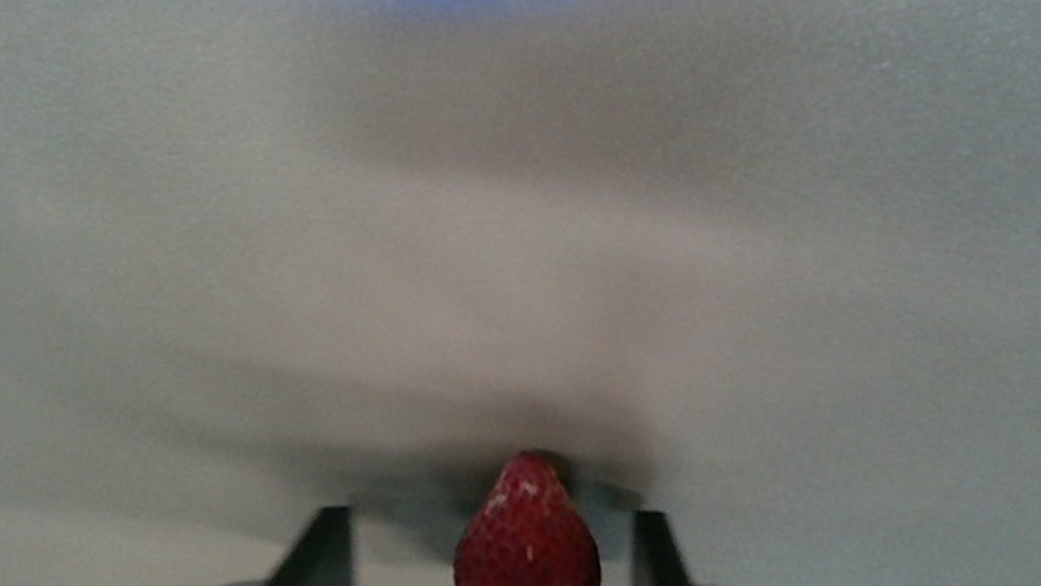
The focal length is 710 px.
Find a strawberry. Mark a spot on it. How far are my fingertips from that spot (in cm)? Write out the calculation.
Where the fingertips would meet: pixel (497, 542), depth ≈ 16.4 cm
Strawberry: pixel (525, 555), depth ≈ 13.3 cm
Ahead = object depth - fingertip depth = 13.3 - 16.4 = -3.1 cm
Right of the fingertips ≈ 0.7 cm
Down from the fingertips ≈ -0.9 cm
Straight-line distance = √(ahead² + right² + down²) = √((-3.1)² + 0.7² + (-0.9)²) = 3.3 cm
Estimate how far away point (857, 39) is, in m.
0.108
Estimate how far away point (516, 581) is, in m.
0.132
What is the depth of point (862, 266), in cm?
12.5
